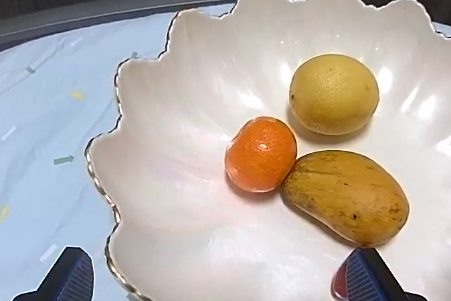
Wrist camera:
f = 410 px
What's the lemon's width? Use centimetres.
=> 6.0 centimetres.
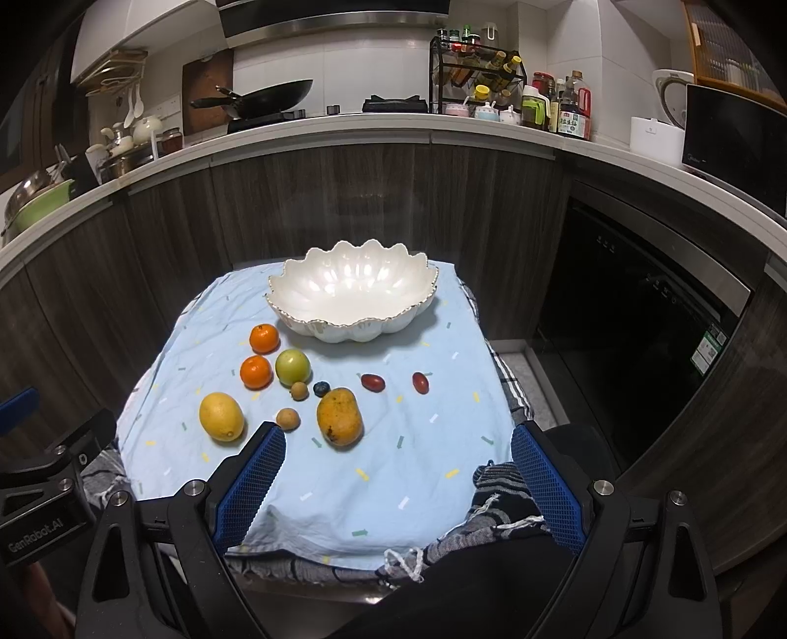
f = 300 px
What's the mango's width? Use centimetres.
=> 4.8 centimetres.
